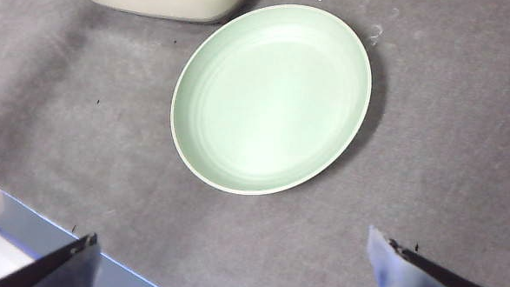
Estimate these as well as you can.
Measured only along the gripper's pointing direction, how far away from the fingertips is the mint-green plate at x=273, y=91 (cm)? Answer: 27.4
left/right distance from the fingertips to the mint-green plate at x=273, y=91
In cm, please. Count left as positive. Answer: -3.5
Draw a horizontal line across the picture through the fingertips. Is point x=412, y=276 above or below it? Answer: below
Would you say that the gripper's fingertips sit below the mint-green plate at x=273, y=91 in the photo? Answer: yes
